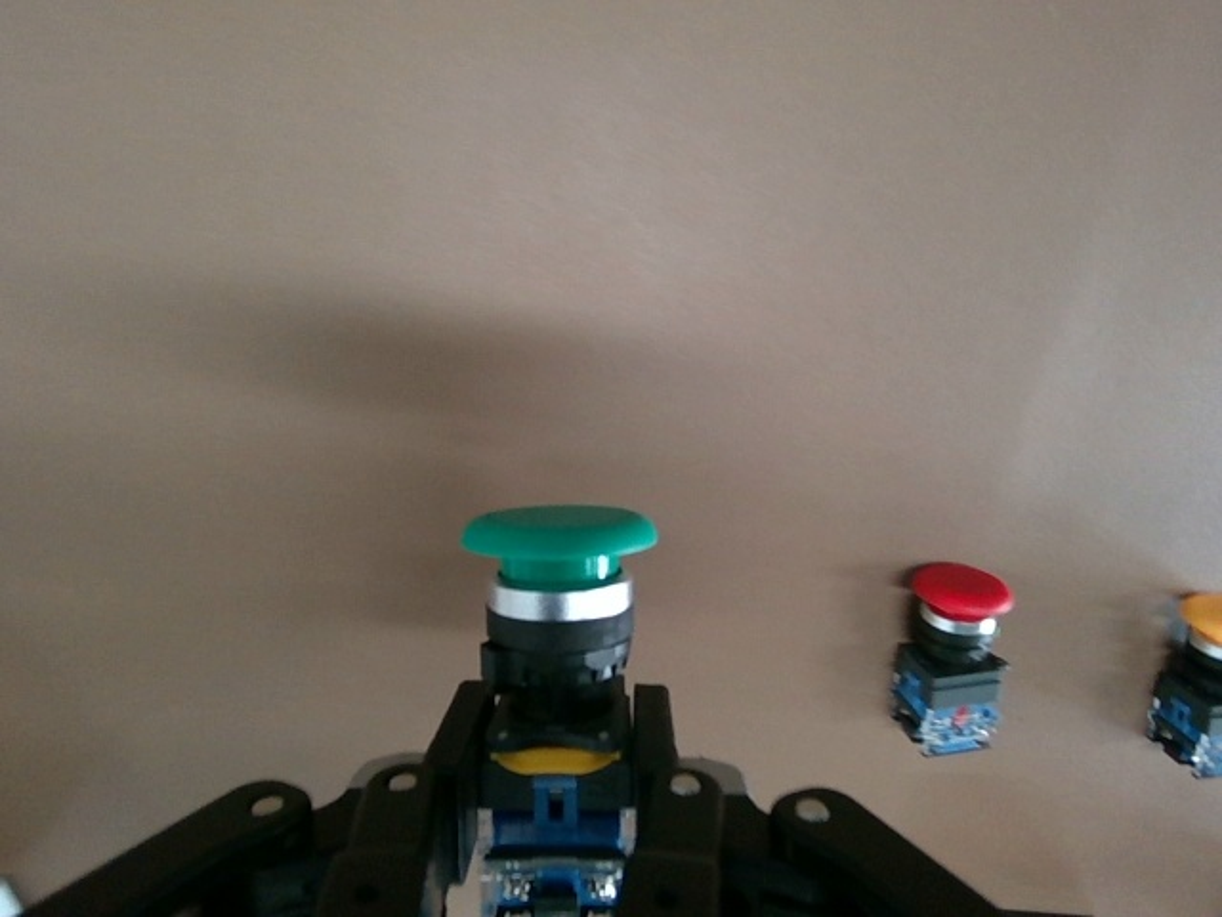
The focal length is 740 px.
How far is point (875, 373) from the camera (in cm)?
29.9
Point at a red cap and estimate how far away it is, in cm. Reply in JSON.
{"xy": [953, 593], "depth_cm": 30.4}
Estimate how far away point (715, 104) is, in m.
0.27
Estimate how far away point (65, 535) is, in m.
0.28
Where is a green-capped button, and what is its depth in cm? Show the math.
Position in the image: (558, 554)
Endpoints: (464, 547), (652, 547)
Size in the image = 652 - 464 = 188 px
True size: about 3.7 cm
Depth = focal length * true size / size in the image = 740 * 3.7 / 188 = 14.6 cm
